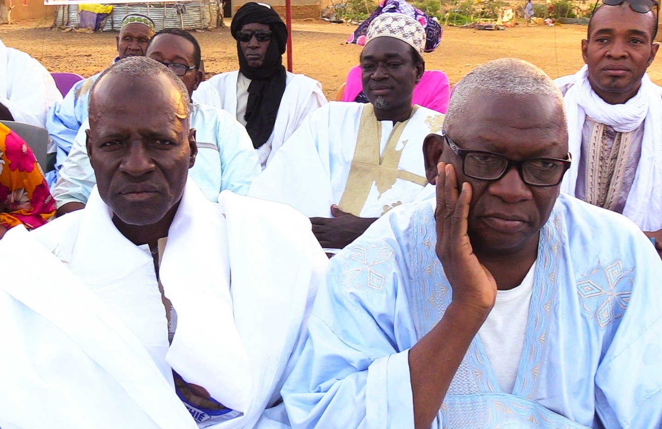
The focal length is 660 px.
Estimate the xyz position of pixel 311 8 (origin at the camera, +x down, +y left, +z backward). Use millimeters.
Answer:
(-7686, 712, -24790)

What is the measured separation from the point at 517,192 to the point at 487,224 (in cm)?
12

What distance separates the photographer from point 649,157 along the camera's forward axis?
337cm

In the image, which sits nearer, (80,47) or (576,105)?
(576,105)

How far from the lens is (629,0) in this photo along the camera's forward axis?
137 inches

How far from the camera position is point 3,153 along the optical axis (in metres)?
3.10

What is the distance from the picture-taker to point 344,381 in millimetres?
1699

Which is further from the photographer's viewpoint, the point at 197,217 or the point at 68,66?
the point at 68,66

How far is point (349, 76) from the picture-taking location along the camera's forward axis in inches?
202

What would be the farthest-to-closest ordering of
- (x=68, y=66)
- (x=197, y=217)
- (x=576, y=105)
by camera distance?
(x=68, y=66) → (x=576, y=105) → (x=197, y=217)

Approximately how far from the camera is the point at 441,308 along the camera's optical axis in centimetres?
184

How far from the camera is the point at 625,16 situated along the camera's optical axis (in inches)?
135

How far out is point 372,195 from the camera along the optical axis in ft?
11.9

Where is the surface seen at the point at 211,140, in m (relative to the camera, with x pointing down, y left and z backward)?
(-0.45, 0.73, -4.00)

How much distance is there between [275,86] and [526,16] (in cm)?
2224

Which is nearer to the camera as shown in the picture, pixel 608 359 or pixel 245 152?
pixel 608 359

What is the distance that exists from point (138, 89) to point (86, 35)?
811 inches

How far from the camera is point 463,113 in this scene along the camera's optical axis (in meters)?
1.74

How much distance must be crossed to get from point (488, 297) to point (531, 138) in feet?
1.36

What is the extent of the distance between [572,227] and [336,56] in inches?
650

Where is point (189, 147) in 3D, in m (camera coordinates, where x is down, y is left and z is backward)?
(-0.22, 0.47, -2.17)

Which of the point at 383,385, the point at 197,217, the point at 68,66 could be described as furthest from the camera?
the point at 68,66

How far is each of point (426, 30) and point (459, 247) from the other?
3.30 m
